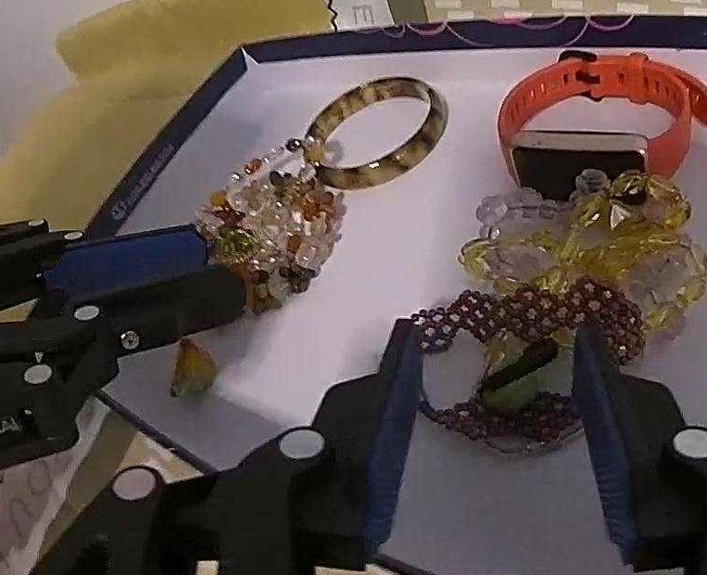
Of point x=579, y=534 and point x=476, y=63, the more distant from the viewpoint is point x=476, y=63.
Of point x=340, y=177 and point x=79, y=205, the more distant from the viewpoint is point x=79, y=205.
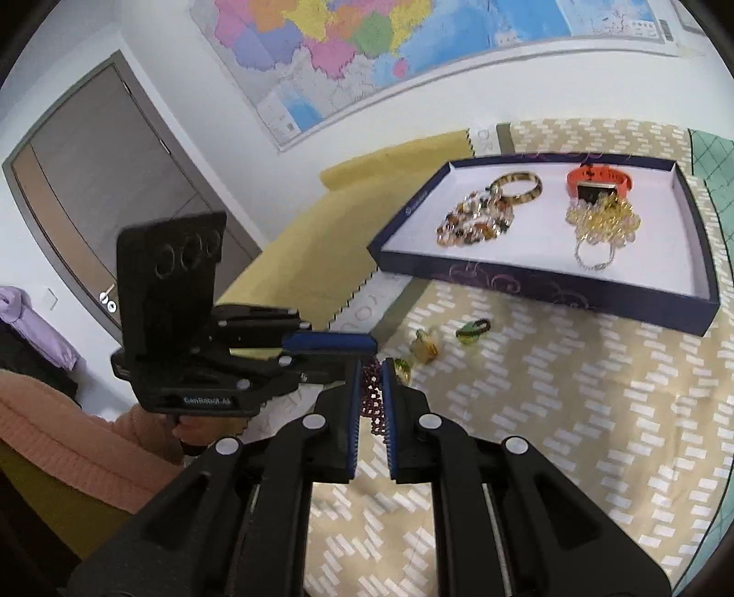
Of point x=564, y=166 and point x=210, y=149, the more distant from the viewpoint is point x=210, y=149.
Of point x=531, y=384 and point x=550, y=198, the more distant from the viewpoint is point x=550, y=198.
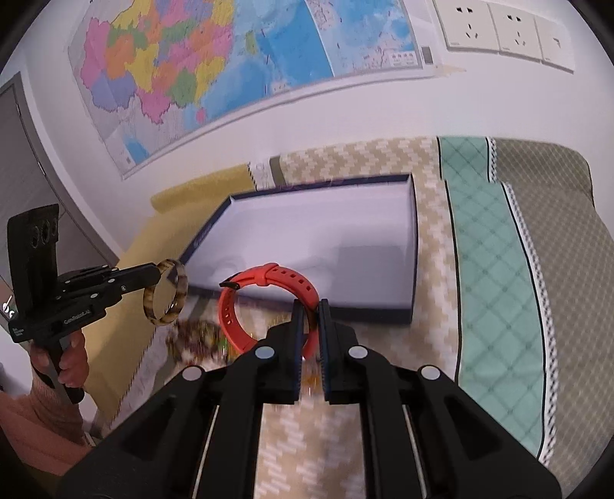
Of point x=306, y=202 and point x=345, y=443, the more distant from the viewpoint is point x=306, y=202.
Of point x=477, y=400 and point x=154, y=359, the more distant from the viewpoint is point x=154, y=359.
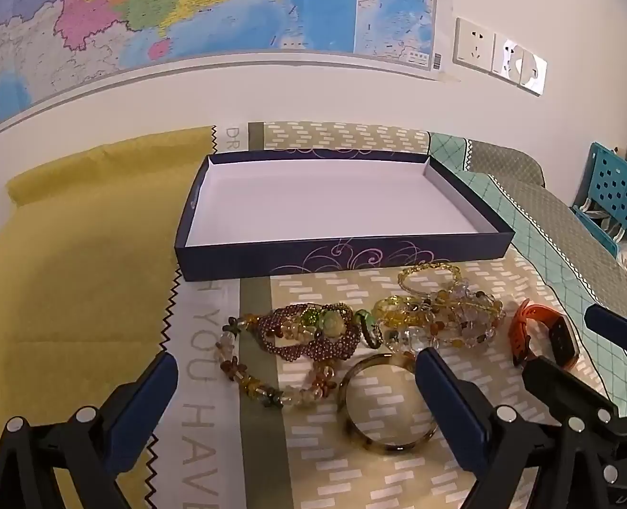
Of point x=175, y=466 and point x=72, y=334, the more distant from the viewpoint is point x=72, y=334.
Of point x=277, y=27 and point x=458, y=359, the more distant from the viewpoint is point x=277, y=27.
